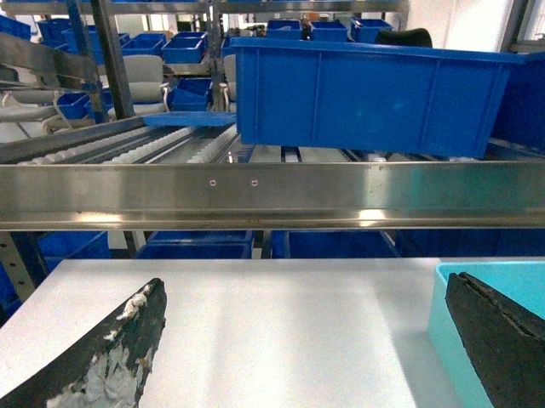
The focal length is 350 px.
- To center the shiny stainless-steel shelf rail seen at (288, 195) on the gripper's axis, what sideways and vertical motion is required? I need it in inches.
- It's 0.2 inches to the right and 6.3 inches down in the gripper's frame.
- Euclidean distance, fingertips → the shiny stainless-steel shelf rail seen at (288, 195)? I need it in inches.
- Something like 15.4 inches.
